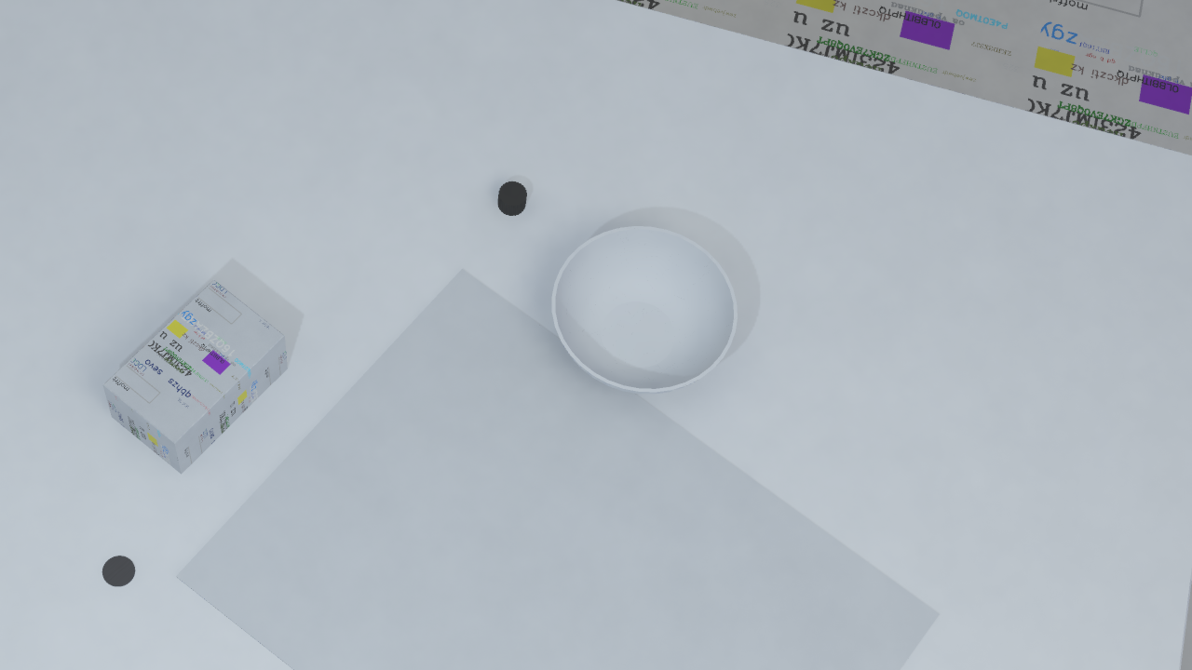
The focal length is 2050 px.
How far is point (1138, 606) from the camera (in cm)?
168.9
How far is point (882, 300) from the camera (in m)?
1.795
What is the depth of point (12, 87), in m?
1.806
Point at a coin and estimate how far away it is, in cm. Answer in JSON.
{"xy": [118, 570], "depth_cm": 161.5}
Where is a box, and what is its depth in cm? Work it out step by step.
Pixel: (196, 376)
Opposite edges: (135, 435), (258, 314)
Apparent size = sqrt((258 - 135)**2 + (435 - 314)**2) = 173 px
True size ~ 13.7 cm
Distance = focal length * true size / apparent size = 2050 * 13.7 / 173 = 162.3 cm
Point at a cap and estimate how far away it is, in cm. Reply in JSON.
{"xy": [512, 198], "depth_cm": 178.4}
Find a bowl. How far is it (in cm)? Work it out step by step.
Pixel: (643, 309)
Opposite edges: (552, 310), (737, 310)
Apparent size = 737 - 552 = 185 px
True size ~ 15.5 cm
Distance = focal length * true size / apparent size = 2050 * 15.5 / 185 = 171.8 cm
